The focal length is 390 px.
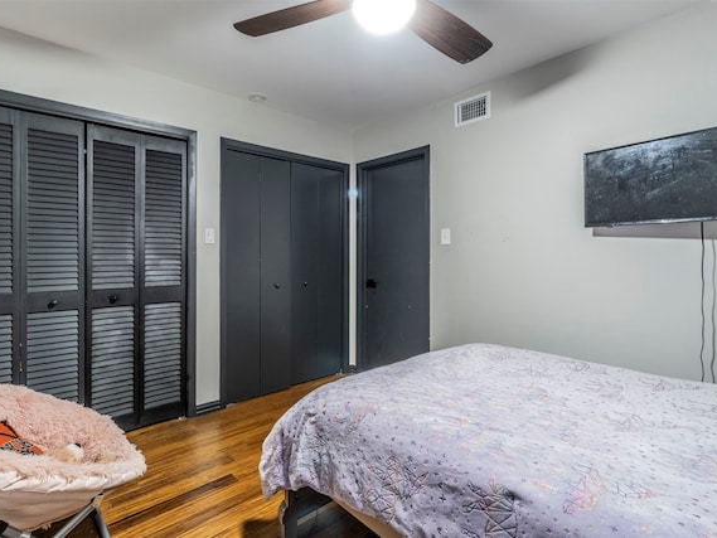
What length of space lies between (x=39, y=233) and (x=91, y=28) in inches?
46.0

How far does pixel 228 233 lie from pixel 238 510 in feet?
6.28

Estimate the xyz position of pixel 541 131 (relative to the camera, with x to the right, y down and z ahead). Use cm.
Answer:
(116, -87, 250)

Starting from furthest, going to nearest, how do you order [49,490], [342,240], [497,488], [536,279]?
[342,240] > [536,279] > [49,490] > [497,488]

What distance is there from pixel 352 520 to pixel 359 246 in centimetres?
243

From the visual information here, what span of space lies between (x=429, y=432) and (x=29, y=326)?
2305 millimetres

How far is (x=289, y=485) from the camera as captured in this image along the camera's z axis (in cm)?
136

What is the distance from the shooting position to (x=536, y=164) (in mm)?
2526

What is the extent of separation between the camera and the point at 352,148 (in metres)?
3.81

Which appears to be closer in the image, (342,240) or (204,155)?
(204,155)

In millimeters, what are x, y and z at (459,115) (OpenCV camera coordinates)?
(748, -1146, 2917)

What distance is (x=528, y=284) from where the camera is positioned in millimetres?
2570

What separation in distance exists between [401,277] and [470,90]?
156 cm

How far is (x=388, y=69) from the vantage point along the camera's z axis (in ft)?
8.33

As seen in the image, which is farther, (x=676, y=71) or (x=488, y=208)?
(x=488, y=208)

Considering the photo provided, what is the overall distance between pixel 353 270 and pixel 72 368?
2.31m

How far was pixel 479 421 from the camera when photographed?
1.19 meters

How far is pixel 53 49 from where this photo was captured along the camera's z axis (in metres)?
2.21

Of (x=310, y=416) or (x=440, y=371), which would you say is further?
(x=440, y=371)

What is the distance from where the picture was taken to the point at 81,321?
231 centimetres

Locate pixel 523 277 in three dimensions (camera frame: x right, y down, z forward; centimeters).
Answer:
(109, 6, 259)

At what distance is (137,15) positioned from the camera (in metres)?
1.95

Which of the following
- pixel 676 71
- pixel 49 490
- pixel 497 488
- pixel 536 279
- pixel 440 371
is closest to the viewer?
pixel 497 488
